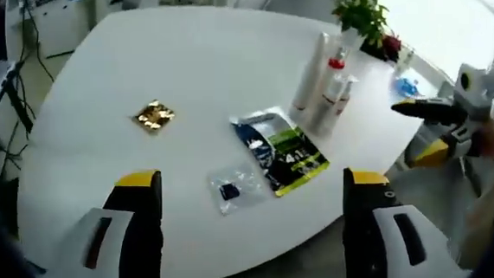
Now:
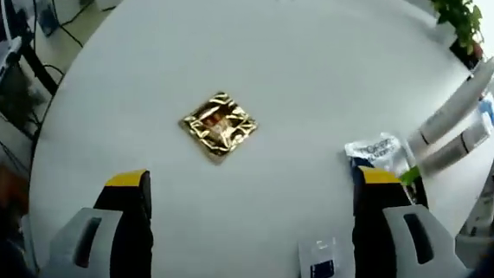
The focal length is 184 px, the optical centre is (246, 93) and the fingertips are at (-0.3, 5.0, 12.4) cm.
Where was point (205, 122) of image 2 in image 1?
[146, 116]
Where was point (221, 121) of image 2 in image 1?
[155, 114]
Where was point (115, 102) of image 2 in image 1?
[86, 113]
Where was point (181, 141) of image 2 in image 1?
[130, 128]
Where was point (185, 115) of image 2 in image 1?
[132, 114]
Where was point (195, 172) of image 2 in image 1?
[141, 141]
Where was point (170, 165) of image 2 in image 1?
[124, 143]
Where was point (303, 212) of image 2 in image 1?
[207, 155]
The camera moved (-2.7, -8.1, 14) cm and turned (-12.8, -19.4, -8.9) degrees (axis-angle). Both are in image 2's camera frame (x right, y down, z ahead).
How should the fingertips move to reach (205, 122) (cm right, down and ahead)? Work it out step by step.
In image 1: (146, 116)
Lens distortion: large, but it has little effect on this depth
Without the rotation = (146, 116) rotated by (12.8, 19.4, 8.9) degrees = (217, 65)
Disparity in y = 65 − 122 = -57 px
Pixels from centre = 65 − 93 = -28 px
Depth = (focal length × move down − pixels from centre × move ahead) / disparity = (184 × (-8.1) − (-28) × 14) / (-57) = (-1490.4 − (-392)) / (-57) = -1098.4 / (-57) = 19.3 cm
Right of the camera = (x − centre x) × depth / focal length = (205 − 246) × 19.3 / 184 = -4.3 cm
Down from the camera = (y − centre y) × depth / focal length = (122 − 93) × 19.3 / 184 = 3.0 cm
Offset = (right, down, depth) − fingertips = (-4.3, 3.0, 19.3) − (-0.3, 5.0, 12.4) = (-4.0, -2.0, 6.9) cm
If I closed now, would that point be between the fingertips? no
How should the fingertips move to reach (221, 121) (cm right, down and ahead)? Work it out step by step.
In image 1: (155, 114)
Lens distortion: small
Without the rotation = (155, 114) rotated by (12.8, 19.4, 8.9) degrees = (225, 64)
Disparity in y = 64 − 121 = -57 px
Pixels from centre = 64 − 93 = -29 px
Depth = (focal length × move down − pixels from centre × move ahead) / disparity = (184 × (-8.1) − (-29) × 14) / (-57) = (-1490.4 − (-406)) / (-57) = -1084.4 / (-57) = 19.0 cm
Right of the camera = (x − centre x) × depth / focal length = (221 − 246) × 19.0 / 184 = -2.6 cm
Down from the camera = (y − centre y) × depth / focal length = (121 − 93) × 19.0 / 184 = 2.9 cm
Offset = (right, down, depth) − fingertips = (-2.6, 2.9, 19.0) − (-0.3, 5.0, 12.4) = (-2.3, -2.1, 6.6) cm
If I closed now, would that point be between the fingertips? no
